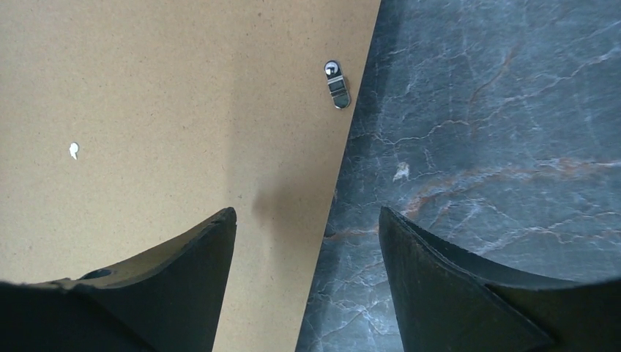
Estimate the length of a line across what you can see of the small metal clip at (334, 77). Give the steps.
Real size ≈ 2.3 cm
Endpoints: (330, 61), (343, 107)
Size in the image = sqrt((343 - 330)^2 + (107 - 61)^2) = 48 px
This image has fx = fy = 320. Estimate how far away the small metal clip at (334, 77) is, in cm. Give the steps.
Depth = focal length * real size / size in the image = 320 * 2.3 / 48 = 15.3 cm
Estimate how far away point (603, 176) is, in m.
0.147
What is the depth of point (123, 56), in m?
0.172
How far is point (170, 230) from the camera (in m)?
0.183
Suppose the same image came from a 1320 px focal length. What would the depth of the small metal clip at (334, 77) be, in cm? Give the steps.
Depth = focal length * real size / size in the image = 1320 * 2.3 / 48 = 63.2 cm
